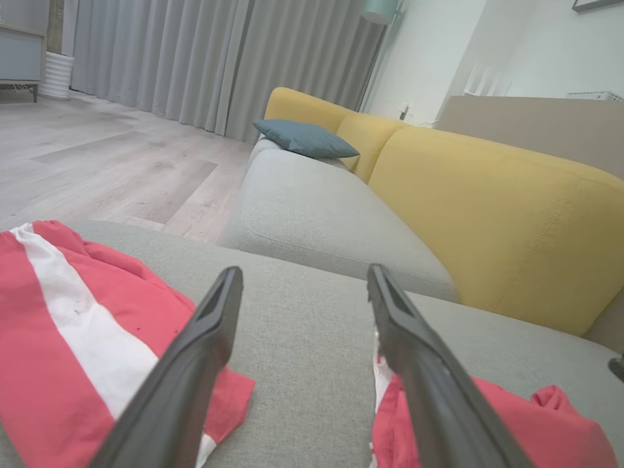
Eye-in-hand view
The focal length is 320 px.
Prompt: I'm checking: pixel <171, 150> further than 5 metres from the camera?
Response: no

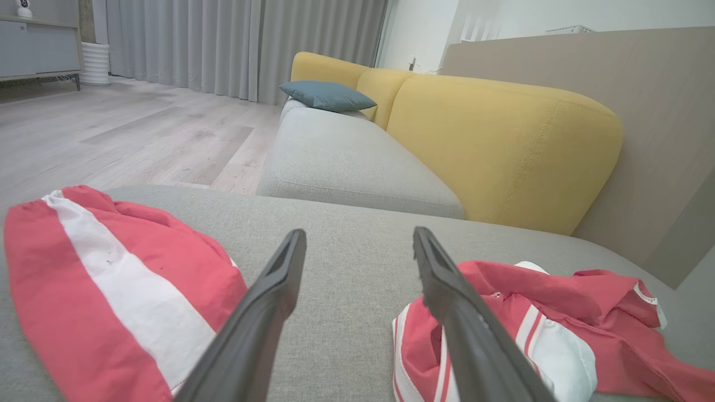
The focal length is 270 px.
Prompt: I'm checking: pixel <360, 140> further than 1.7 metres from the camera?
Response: no

